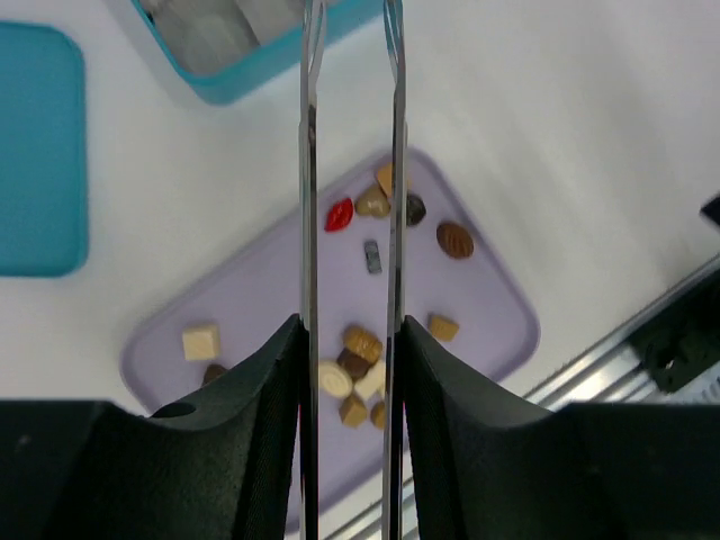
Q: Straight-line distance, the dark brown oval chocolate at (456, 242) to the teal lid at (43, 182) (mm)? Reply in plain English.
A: The segment joining the dark brown oval chocolate at (456, 242) and the teal lid at (43, 182) has a length of 327 mm.
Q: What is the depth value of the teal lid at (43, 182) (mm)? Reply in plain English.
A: The distance from the camera to the teal lid at (43, 182) comes out to 336 mm.
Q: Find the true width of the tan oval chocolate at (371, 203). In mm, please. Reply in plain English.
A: In reality, the tan oval chocolate at (371, 203) is 26 mm wide.
